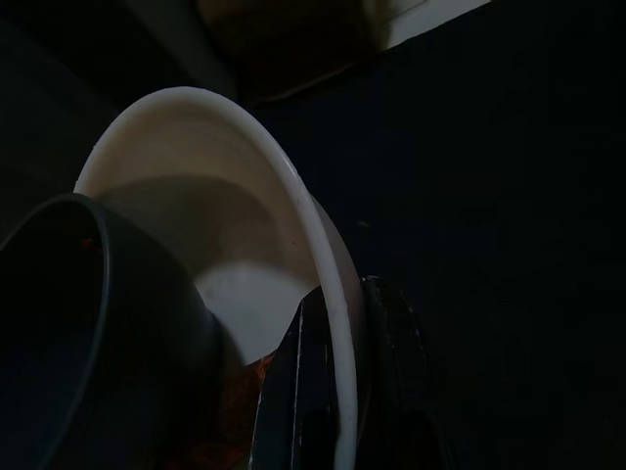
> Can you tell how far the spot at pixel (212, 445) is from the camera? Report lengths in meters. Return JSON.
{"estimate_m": 0.110}
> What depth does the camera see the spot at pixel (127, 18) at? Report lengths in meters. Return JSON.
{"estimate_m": 0.815}
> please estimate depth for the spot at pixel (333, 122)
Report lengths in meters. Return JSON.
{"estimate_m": 0.936}
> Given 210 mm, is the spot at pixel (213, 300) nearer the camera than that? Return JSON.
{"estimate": true}
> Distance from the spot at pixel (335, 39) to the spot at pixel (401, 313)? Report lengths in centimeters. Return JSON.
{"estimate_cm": 96.1}
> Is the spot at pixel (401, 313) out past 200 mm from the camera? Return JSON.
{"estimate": false}
